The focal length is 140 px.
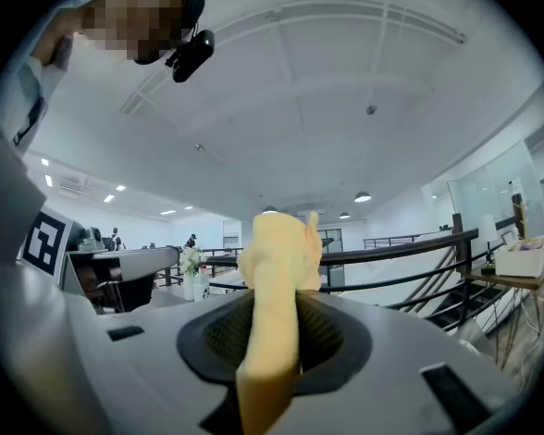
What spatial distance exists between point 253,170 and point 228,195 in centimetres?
111.9

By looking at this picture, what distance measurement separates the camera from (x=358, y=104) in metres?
1.991

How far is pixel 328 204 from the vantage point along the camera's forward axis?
6177 millimetres

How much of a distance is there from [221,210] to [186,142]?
2.217 m

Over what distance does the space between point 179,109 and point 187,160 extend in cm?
121.5

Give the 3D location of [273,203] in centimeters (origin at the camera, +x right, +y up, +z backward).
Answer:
(6.1, 64.5, -620.3)

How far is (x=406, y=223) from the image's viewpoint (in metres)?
3.220

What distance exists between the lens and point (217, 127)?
101.95 inches

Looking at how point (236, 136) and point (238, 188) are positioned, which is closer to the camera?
point (236, 136)

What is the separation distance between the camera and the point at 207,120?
2.380 meters

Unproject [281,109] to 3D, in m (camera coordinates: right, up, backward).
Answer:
(0.174, 2.093, -2.312)

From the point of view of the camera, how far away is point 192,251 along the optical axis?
778 mm

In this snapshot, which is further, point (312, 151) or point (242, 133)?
point (312, 151)

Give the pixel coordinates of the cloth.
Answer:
(277,263)

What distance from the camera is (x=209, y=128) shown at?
2566 mm

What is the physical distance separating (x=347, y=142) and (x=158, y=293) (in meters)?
4.293

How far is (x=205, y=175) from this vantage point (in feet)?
11.507

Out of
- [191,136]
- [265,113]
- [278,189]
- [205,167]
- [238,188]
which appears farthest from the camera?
[278,189]
